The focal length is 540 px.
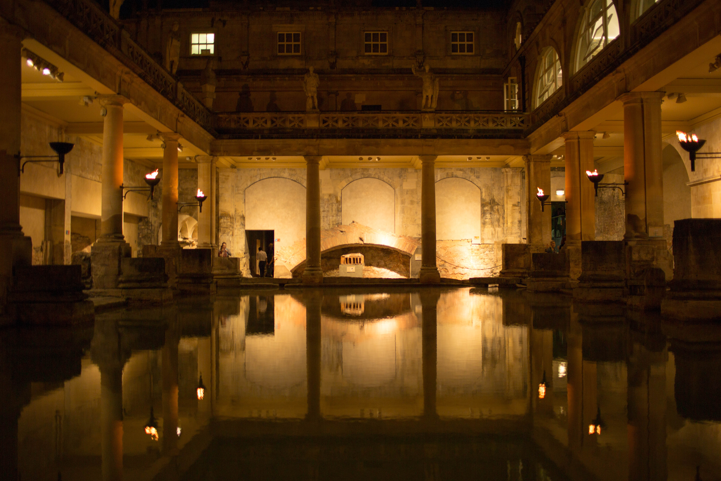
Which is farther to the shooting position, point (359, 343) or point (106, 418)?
point (359, 343)

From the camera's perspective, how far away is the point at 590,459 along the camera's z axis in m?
2.87

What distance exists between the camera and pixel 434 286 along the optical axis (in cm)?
2289

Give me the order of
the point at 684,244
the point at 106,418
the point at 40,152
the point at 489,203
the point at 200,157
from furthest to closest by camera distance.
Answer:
the point at 489,203 → the point at 200,157 → the point at 40,152 → the point at 684,244 → the point at 106,418

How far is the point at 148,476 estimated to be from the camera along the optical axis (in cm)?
271

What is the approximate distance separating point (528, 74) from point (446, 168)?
20.7 feet

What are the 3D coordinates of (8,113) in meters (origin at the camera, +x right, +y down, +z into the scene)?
(-5.89, -2.13, 9.07)

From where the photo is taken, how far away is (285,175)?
94.6 ft

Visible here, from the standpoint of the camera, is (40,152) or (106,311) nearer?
(106,311)

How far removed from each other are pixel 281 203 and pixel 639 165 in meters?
18.6

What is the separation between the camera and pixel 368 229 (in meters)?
28.3

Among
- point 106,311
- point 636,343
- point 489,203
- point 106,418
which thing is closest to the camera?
point 106,418

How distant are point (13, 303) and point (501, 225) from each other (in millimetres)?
24250

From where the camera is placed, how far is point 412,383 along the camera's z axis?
14.9 ft

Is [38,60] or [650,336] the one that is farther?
[38,60]

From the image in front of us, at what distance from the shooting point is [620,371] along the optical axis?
497 cm

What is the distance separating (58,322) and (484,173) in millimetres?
23856

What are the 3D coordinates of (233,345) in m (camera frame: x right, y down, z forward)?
(-1.54, 1.28, 6.61)

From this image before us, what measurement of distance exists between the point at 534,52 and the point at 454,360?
851 inches

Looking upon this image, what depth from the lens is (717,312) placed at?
27.4ft

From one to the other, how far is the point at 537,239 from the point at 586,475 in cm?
2141

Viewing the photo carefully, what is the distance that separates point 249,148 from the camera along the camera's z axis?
23625 mm

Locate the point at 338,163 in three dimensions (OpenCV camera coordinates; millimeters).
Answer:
(-1094, -3874, 27297)
